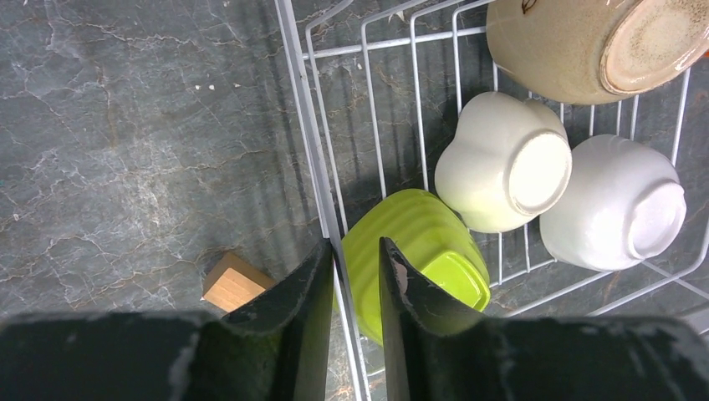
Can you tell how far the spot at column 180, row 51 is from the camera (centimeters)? around 19.3 centimeters
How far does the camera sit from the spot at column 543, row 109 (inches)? around 8.9 inches
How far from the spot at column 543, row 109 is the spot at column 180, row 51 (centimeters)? around 21.6 centimeters
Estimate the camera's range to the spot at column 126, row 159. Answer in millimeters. around 198 millimeters
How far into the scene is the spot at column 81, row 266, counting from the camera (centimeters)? around 20.5 centimeters
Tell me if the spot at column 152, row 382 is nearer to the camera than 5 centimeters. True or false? true
